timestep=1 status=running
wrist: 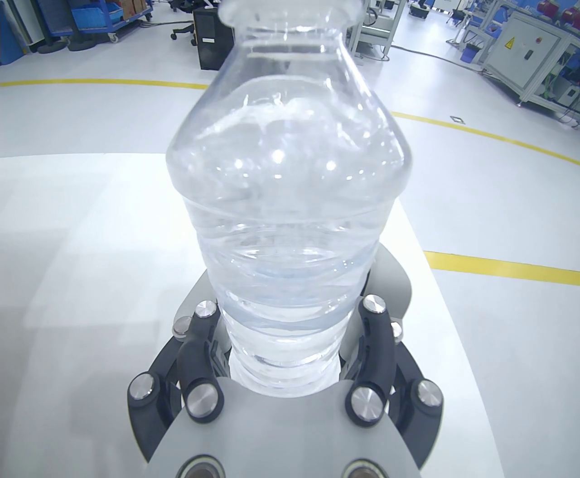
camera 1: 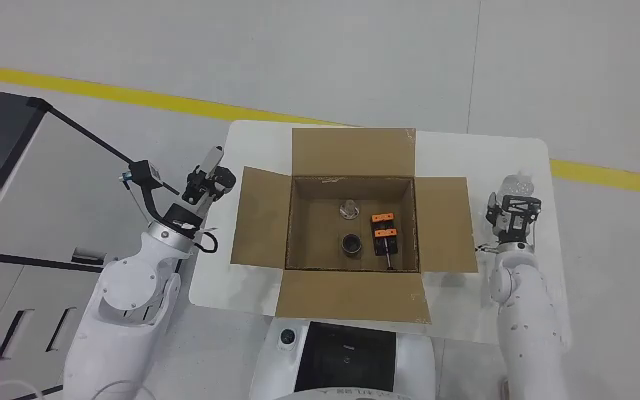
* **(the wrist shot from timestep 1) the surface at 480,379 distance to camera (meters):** 0.74
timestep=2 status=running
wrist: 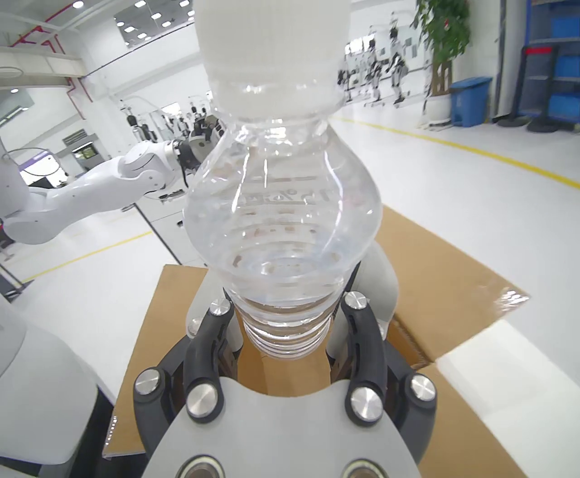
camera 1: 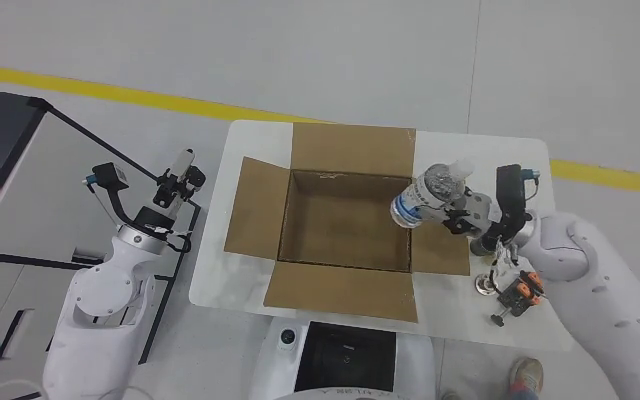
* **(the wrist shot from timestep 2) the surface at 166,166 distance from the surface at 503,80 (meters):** 3.55
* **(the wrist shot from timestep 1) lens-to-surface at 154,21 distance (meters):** 2.75
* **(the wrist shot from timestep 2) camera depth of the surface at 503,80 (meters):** 2.16
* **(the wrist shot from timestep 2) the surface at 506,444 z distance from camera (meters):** 0.26
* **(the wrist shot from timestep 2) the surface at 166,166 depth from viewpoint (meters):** 0.50
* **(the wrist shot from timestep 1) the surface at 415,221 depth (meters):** 1.13
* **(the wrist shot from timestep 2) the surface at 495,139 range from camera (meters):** 2.15
